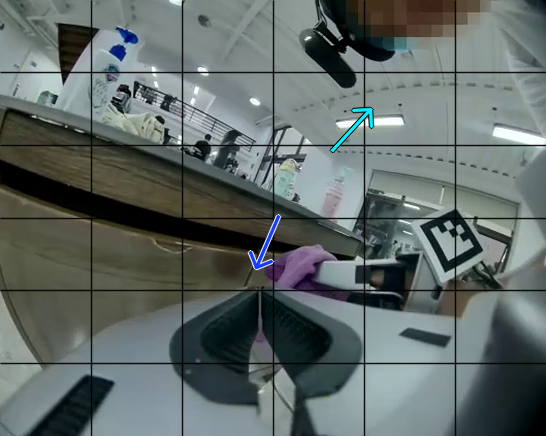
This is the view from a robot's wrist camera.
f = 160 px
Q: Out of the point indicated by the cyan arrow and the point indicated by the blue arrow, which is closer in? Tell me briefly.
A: The point indicated by the blue arrow, I think.
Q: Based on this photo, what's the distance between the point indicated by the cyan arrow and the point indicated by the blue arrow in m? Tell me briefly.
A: Roughly 3.14 m.
